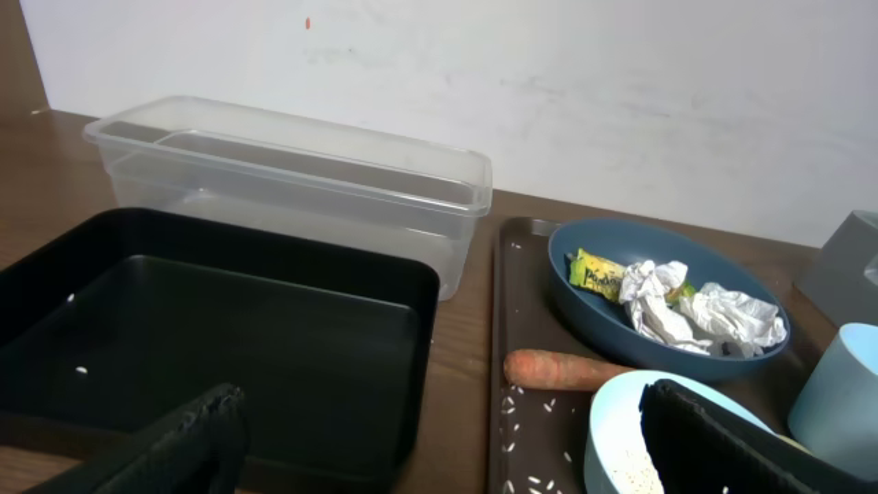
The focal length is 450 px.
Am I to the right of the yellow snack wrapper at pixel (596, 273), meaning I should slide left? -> no
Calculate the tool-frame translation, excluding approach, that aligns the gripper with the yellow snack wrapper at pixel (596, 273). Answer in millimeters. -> 149 right; 140 down
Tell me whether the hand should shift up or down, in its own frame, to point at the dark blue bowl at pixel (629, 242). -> down
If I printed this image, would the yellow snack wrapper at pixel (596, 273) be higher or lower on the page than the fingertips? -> higher
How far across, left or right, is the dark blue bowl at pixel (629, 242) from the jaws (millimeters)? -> 199 right
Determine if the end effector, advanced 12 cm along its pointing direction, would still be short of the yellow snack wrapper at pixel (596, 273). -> yes
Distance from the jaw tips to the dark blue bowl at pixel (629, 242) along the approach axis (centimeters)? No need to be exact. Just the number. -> 36
